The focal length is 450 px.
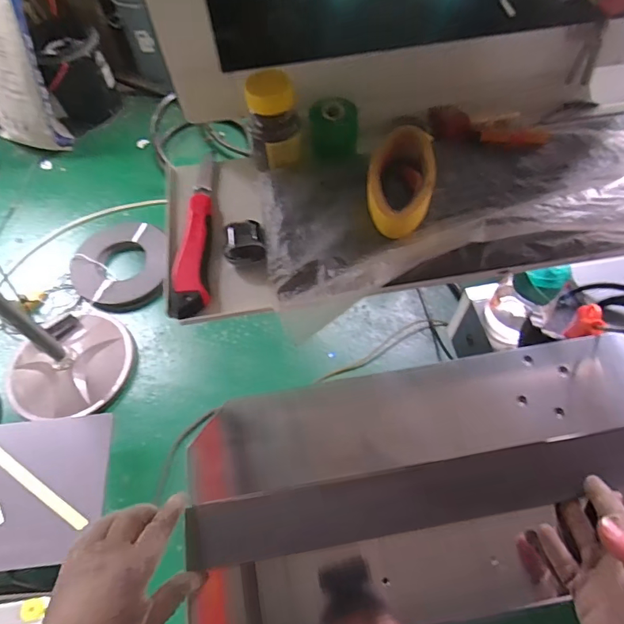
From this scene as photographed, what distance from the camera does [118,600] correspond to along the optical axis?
0.372m

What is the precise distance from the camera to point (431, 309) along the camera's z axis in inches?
64.75

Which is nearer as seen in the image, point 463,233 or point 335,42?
point 463,233

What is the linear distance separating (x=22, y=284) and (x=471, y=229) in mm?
1875

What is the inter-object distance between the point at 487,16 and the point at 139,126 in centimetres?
214.9

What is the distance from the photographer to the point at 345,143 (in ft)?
1.617

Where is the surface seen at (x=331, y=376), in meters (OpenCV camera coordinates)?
(0.070, 0.227, 1.574)

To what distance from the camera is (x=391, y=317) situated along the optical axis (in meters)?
1.635

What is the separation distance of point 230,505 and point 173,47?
19.08 inches

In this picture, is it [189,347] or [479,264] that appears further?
[189,347]

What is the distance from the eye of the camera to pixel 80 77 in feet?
6.808

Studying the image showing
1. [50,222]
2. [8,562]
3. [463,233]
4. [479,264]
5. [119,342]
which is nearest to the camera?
[463,233]

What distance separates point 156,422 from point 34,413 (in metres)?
0.395

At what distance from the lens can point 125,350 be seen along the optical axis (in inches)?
62.29

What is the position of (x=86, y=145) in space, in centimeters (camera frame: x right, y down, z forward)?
(-108.6, -80.3, 216.1)

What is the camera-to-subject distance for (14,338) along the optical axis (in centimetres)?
162.4

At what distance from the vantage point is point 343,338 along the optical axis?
1.599 meters

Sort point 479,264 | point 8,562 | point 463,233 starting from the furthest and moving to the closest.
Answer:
point 8,562, point 479,264, point 463,233

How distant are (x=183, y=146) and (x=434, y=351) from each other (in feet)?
4.749

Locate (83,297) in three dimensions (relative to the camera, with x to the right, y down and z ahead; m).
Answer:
(-0.869, -0.054, 1.703)

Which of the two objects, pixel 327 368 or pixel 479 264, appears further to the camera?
pixel 327 368

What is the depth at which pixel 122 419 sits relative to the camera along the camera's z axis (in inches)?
56.67

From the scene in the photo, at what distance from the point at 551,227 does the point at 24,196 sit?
228.3 centimetres
